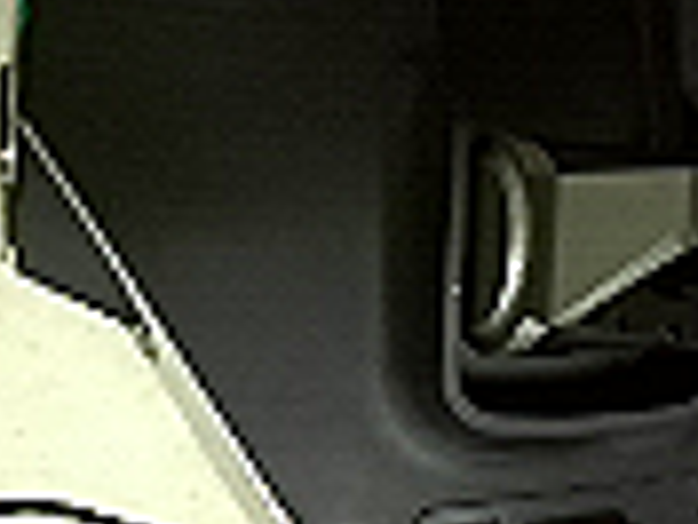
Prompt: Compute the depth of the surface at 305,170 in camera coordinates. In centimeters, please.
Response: 42 cm

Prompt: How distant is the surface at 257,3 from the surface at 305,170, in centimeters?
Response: 10 cm

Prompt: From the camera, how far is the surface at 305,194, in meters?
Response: 0.42 m

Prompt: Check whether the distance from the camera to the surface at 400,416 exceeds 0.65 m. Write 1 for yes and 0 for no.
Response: 0

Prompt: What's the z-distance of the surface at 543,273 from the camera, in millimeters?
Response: 351 mm

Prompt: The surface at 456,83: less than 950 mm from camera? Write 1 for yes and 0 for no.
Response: 1

